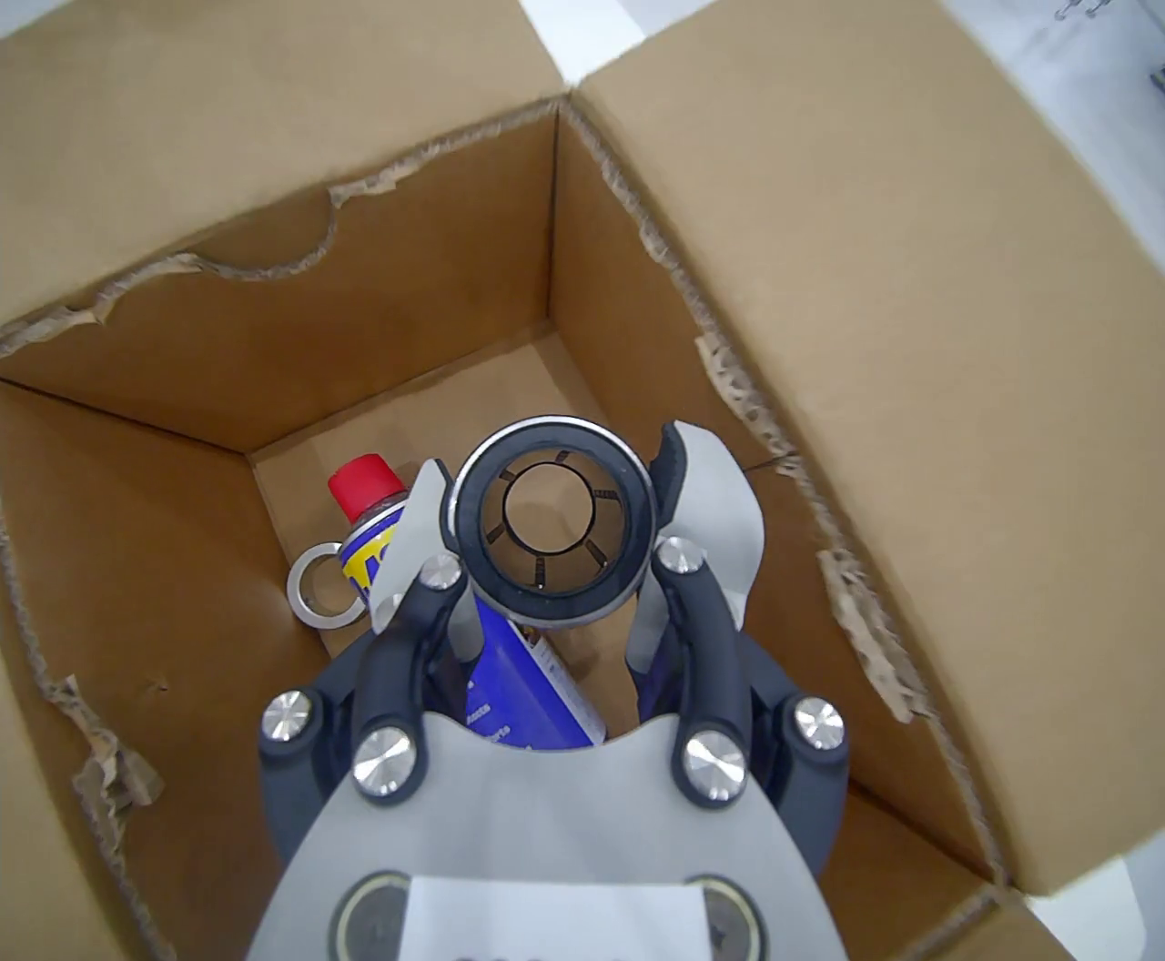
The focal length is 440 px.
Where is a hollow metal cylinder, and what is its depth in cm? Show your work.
Position in the image: (552, 598)
Opposite edges: (478, 446), (629, 597)
Span in the image = √((629 − 478)² + (597 − 446)²) = 214 px
Real span ≈ 5.0 cm
Distance = focal length × real span ÷ span in the image = 440 × 5.0 ÷ 214 = 10.3 cm
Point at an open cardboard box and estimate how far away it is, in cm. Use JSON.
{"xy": [362, 298], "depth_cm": 19.3}
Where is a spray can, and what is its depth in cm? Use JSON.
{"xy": [370, 520], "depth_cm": 20.9}
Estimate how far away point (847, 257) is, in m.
0.128
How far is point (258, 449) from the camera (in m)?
0.269
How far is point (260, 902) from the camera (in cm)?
13.5
